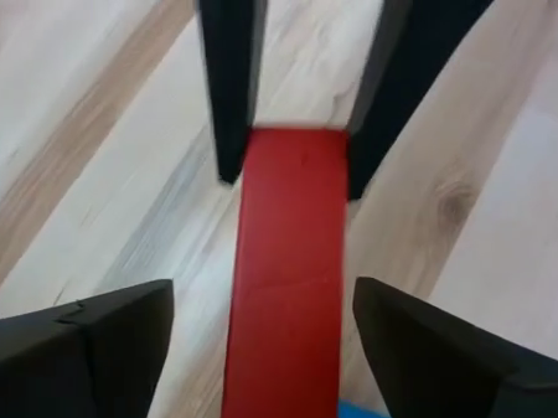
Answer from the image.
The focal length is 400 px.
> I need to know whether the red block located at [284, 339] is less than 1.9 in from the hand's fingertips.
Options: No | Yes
Yes
